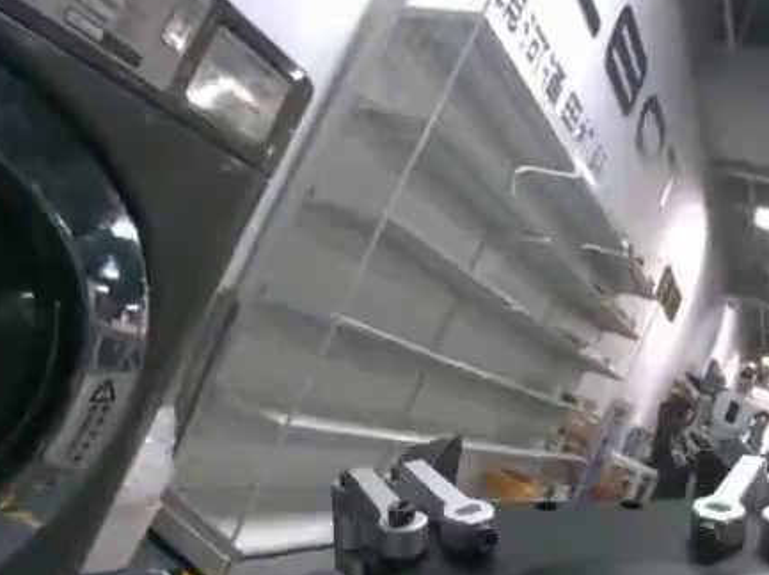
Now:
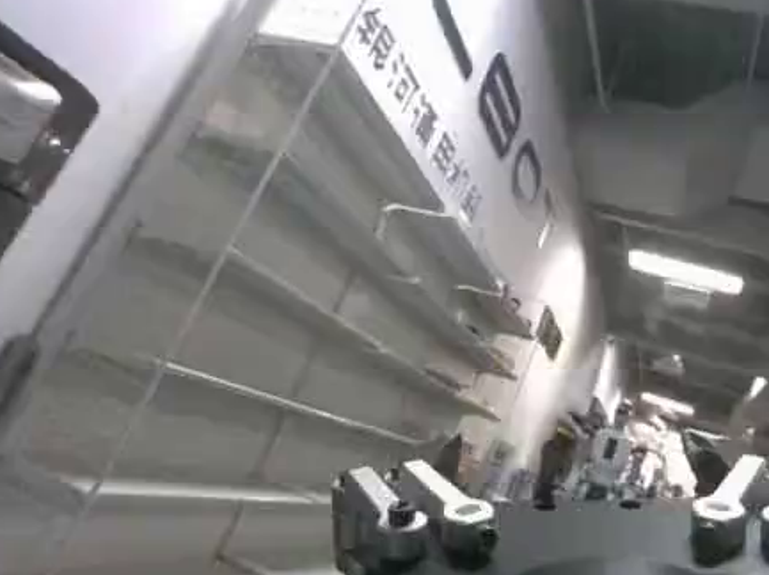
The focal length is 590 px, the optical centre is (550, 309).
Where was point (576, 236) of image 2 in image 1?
[699, 193]
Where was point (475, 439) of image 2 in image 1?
[595, 396]
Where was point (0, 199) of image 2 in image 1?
[250, 176]
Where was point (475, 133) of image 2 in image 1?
[601, 91]
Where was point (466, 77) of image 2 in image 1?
[594, 32]
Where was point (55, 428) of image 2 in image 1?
[252, 369]
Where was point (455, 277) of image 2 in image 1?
[581, 237]
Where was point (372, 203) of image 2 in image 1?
[504, 164]
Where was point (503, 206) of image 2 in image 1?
[627, 164]
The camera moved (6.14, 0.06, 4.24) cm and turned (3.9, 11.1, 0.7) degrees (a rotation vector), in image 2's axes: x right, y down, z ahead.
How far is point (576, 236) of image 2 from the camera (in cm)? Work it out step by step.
Same point in image 1: (699, 193)
Lens distortion: small
Corrected for the turn = (699, 193) rotated by (-3.9, -11.1, -0.7) degrees = (580, 236)
Parallax in x = 580 − 576 = 4 px, too small to triangulate
Depth ≈ 645.4 cm
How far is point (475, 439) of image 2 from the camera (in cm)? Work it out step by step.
Same point in image 1: (595, 396)
Lens distortion: small
Corrected for the turn = (595, 396) rotated by (-3.9, -11.1, -0.7) degrees = (481, 438)
Parallax in x = 481 − 475 = 6 px, too small to triangulate
Depth ≈ 486.4 cm
